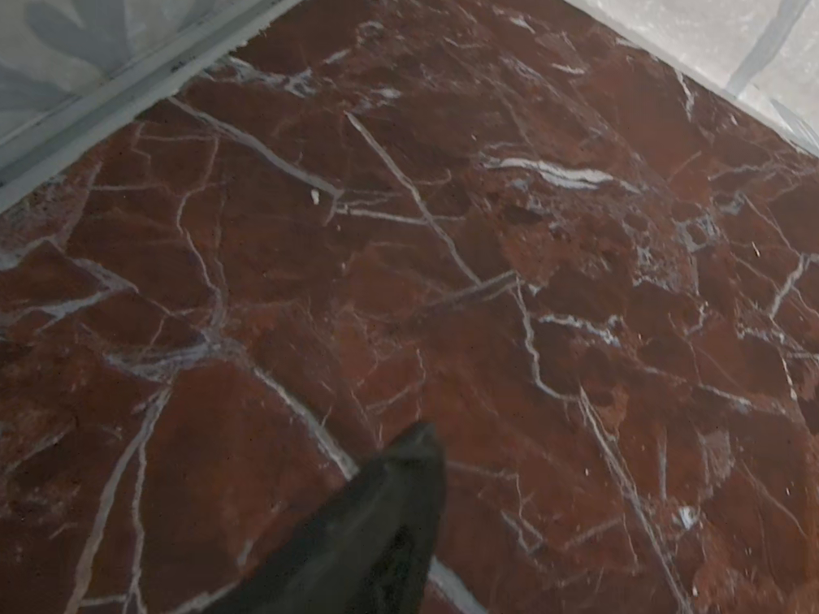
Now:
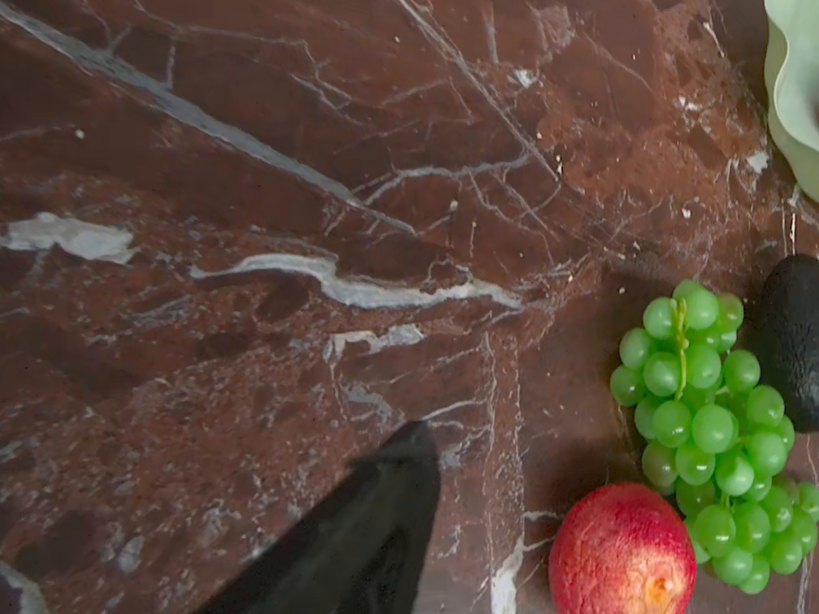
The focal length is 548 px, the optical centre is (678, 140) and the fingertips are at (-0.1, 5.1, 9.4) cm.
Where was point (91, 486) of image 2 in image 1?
out of view
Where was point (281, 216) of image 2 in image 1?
out of view
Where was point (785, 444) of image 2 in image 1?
out of view
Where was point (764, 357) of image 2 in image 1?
out of view
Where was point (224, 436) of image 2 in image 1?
out of view
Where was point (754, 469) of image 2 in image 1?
out of view
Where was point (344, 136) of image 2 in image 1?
[530, 585]
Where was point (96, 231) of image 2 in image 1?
out of view
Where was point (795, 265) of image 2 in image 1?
out of view
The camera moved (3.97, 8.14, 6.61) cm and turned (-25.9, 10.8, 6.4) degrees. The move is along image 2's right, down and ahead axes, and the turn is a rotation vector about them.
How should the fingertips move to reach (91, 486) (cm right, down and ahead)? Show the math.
Same point in image 1: out of view, so can't triangulate
Estimated depth ≈ 17.6 cm
Right of the camera ≈ -19.0 cm
Down from the camera ≈ 10.5 cm
From the fingertips = (right, down, depth) - fingertips = (-19.0, 10.5, 17.6) - (-0.1, 5.1, 9.4) = (-18.9, 5.4, 8.2) cm
Between the fingers? no
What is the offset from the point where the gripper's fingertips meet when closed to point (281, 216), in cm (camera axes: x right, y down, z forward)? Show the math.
Same point in image 1: out of view, so can't triangulate
Estimated depth ≈ 22.7 cm
Right of the camera ≈ -16.5 cm
Down from the camera ≈ 3.0 cm
From the fingertips = (right, down, depth) - fingertips = (-16.5, 3.0, 22.7) - (-0.1, 5.1, 9.4) = (-16.4, -2.1, 13.3) cm
Between the fingers? no
